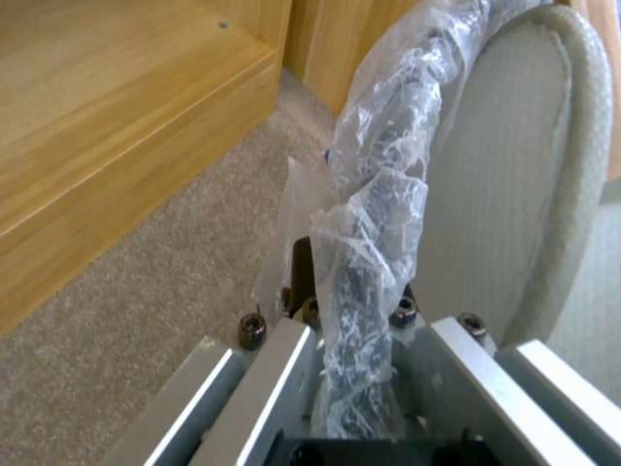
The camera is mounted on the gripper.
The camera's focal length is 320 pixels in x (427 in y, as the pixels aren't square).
Check whether the distance from the camera to the spot at (88, 143) exceeds 40 centimeters. -> no
Give me the range from the camera to the spot at (88, 169). -> 27.8 centimeters
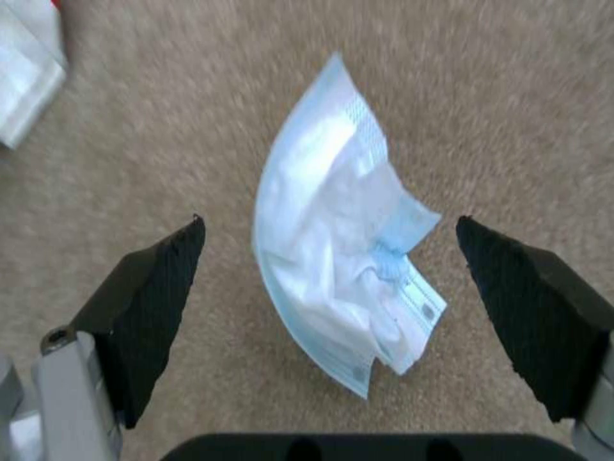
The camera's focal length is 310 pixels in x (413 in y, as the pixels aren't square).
Check whether the distance from the camera to the spot at (314, 22) exceeds 10 centimeters. -> yes
Give me the range from the camera to the spot at (187, 354). -> 20.4 centimeters
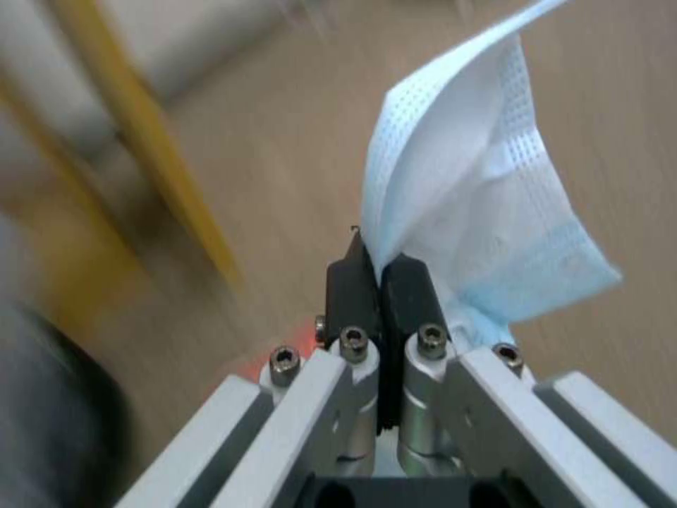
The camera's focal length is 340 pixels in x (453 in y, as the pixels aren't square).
Check whether the distance from the camera to the spot at (623, 363) exceeds 10 centimeters. -> yes
Give me the range from the camera to the spot at (419, 352). -> 9.5 centimeters
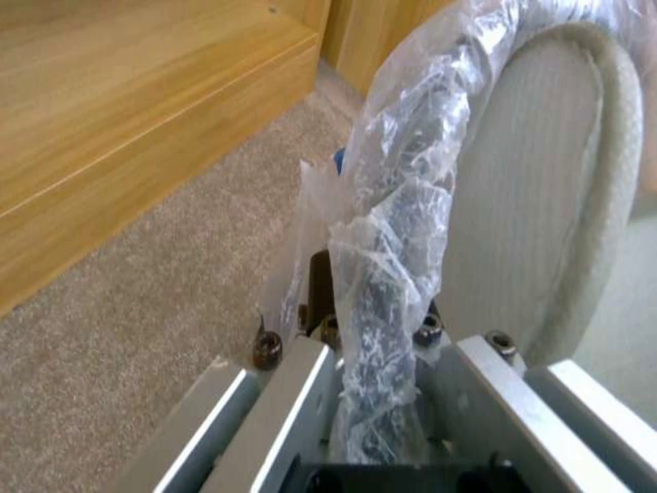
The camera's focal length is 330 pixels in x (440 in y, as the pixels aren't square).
Check whether the distance from the camera to the spot at (293, 96) exceeds 130 centimeters. -> no
Give me the range from the camera to the spot at (37, 442). -> 27.7 centimeters
